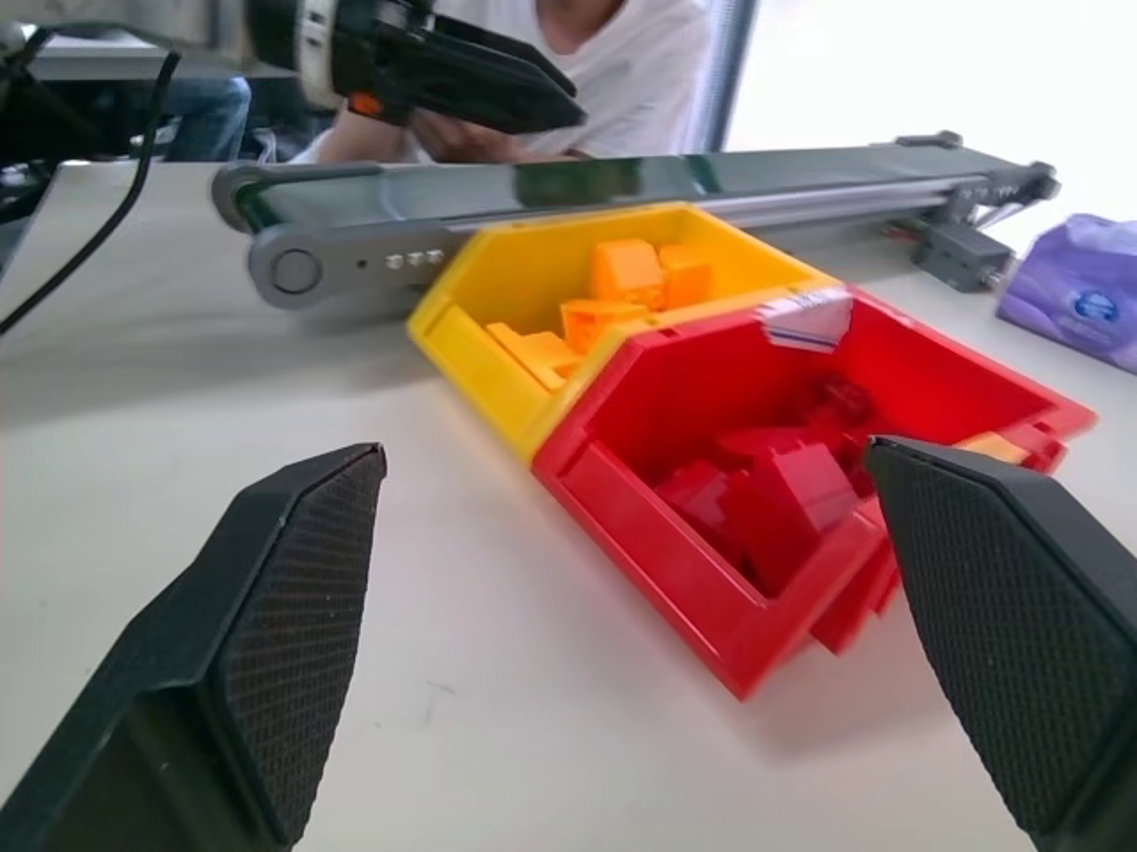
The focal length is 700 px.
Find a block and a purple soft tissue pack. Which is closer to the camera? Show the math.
Block: pixel (626, 265), depth ≈ 37.3 cm
Purple soft tissue pack: pixel (1072, 291), depth ≈ 48.2 cm
Comparison: 37.3 < 48.2
Answer: block
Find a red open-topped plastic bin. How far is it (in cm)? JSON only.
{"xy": [755, 613], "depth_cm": 20.9}
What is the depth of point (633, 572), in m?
0.237
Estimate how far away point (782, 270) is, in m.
0.343
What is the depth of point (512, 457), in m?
0.311
